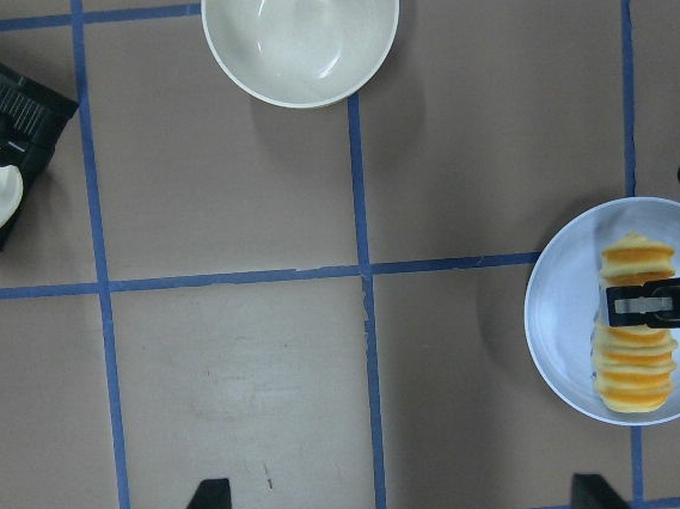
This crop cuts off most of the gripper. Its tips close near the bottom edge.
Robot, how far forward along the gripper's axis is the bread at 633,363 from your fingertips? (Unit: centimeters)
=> 31.2 cm.
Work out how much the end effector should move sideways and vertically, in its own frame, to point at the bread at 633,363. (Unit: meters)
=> Right by 0.224 m, down by 0.042 m.
